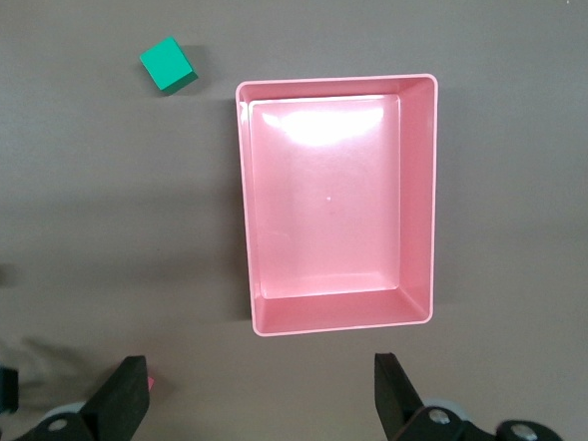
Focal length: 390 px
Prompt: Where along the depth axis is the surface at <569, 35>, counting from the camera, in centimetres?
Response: It's roughly 55.5 centimetres from the lens.

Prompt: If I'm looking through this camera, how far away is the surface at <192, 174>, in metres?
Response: Around 0.554 metres.

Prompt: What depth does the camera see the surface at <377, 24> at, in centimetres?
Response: 53.1 centimetres, roughly.

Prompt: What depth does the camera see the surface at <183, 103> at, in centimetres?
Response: I'd estimate 53.2 centimetres.

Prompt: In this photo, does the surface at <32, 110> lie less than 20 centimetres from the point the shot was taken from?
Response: No.

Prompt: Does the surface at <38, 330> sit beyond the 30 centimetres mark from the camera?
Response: Yes.

